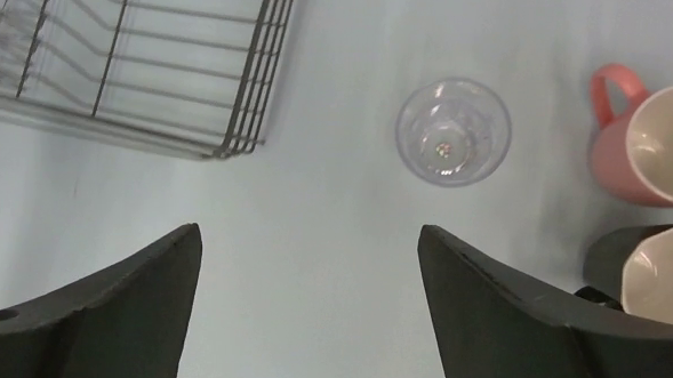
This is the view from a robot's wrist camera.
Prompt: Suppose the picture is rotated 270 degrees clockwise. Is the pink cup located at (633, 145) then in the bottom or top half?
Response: top

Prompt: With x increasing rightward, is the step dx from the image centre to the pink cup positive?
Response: yes

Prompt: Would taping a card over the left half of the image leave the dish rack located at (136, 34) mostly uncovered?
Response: no

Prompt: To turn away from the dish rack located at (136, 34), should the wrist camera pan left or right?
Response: right

